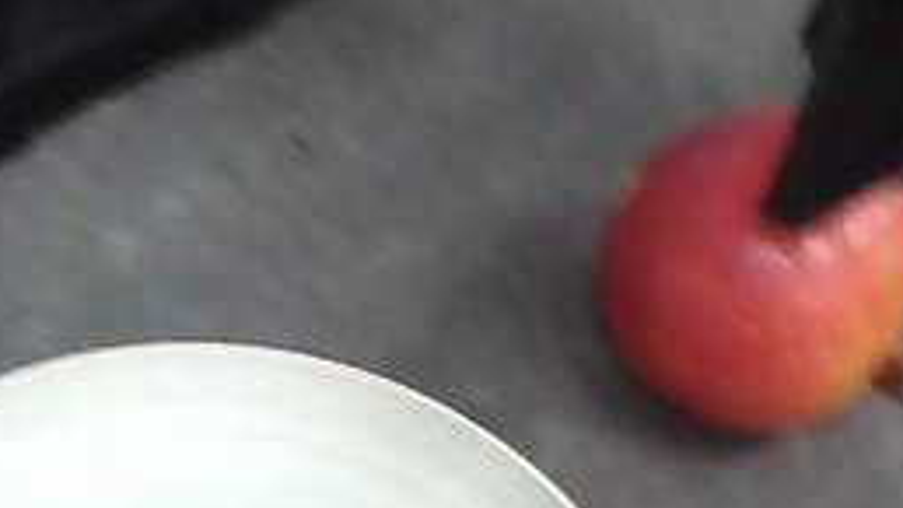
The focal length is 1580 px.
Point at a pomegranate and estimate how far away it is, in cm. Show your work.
Position in the image: (761, 320)
Endpoints: (714, 119), (813, 418)
Size in pixels = √((813 - 714)² + (418 - 119)²) = 315 px
Physical size ≈ 8.0 cm
Distance = focal length × physical size / size in pixels = 1580 × 8.0 / 315 = 40.1 cm
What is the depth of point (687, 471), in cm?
42.1
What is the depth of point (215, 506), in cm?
37.9
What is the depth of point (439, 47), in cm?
49.3
